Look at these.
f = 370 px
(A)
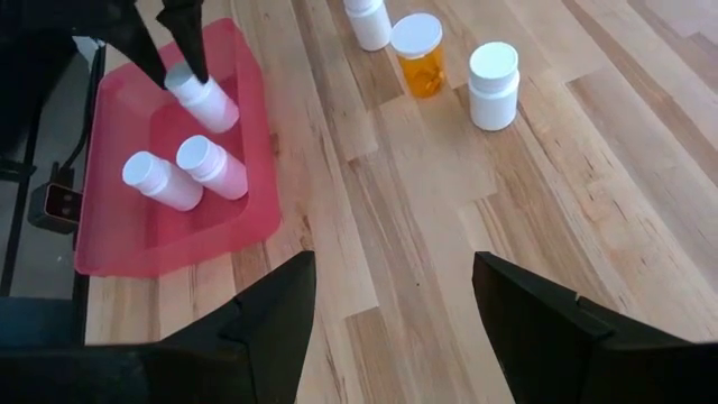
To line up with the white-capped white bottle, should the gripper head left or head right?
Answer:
Left.
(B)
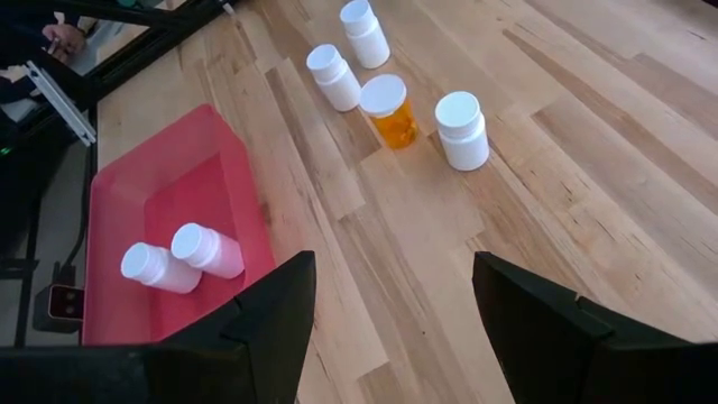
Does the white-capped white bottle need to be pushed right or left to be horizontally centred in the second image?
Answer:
Right.
